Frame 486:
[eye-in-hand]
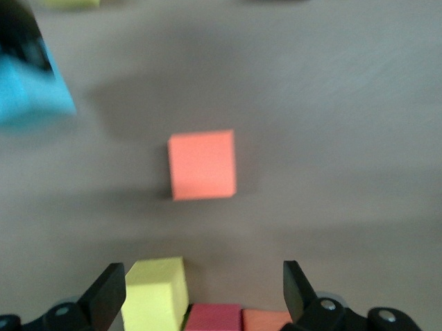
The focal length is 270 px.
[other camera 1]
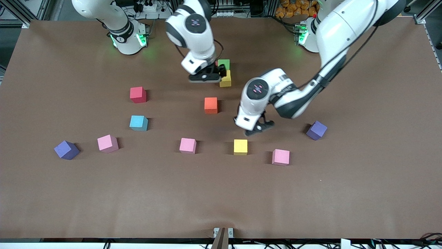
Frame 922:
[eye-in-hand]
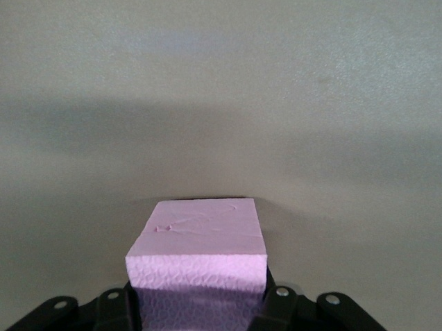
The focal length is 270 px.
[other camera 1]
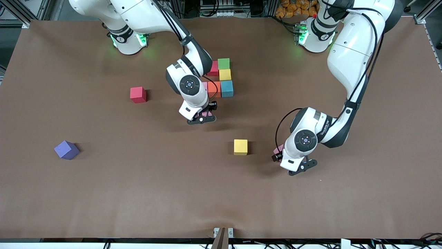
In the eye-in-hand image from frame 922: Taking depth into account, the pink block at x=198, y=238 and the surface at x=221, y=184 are 2 in apart.
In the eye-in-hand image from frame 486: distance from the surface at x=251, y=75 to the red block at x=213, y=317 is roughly 11 in
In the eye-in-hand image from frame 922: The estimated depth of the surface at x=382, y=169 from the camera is 7 in.
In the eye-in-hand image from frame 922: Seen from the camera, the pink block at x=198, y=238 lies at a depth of 5 in.
